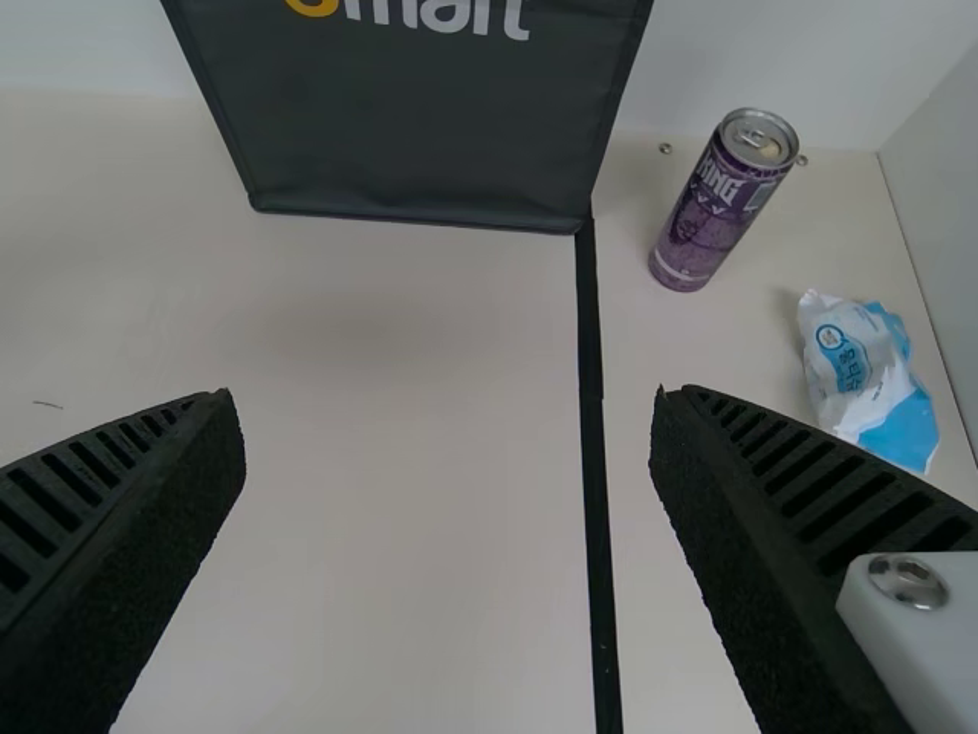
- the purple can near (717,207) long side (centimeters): 15.4
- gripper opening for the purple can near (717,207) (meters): 0.055
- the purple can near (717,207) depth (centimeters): 42.4
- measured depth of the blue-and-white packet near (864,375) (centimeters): 44.5
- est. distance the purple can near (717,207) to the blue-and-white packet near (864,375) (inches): 6.7
